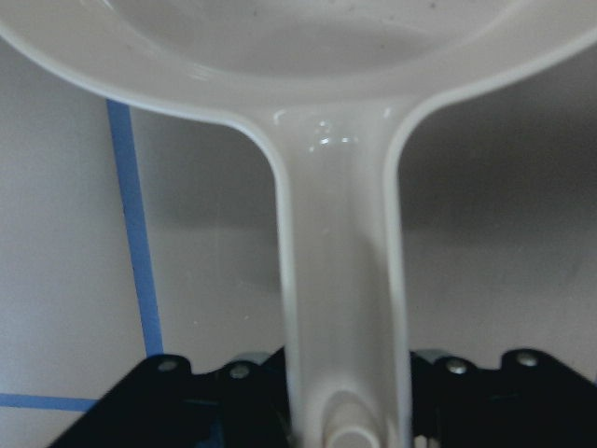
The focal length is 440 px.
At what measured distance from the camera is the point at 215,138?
19.1cm

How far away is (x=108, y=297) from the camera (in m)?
0.222

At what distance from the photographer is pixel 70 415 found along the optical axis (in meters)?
0.251

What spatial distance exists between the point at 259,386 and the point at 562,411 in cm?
6.4

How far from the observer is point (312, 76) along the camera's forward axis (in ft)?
0.551

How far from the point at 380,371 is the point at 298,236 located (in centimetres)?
4.6

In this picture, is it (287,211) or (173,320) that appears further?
(173,320)

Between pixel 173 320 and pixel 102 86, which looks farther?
pixel 173 320

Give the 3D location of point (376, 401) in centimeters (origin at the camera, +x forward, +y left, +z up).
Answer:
(11.9, -1.9, -4.9)

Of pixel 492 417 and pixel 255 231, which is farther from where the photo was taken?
pixel 255 231

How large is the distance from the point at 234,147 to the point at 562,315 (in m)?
0.176

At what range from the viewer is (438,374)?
10.6 cm

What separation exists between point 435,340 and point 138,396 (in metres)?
0.163

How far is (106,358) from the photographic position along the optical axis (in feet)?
0.772

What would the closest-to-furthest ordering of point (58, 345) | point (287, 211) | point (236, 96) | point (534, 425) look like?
point (534, 425) → point (287, 211) → point (236, 96) → point (58, 345)

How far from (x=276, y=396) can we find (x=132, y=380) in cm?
3.5

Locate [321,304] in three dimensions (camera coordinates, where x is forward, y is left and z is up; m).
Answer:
(0.129, -0.004, -0.024)

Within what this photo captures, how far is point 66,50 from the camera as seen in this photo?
141 mm

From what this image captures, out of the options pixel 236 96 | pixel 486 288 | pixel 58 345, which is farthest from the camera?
pixel 58 345

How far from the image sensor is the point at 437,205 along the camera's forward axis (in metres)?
0.196

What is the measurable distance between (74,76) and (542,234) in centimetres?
19.8

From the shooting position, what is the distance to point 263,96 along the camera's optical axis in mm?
164

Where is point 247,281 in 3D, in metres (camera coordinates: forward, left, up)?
(0.214, 0.029, -0.029)
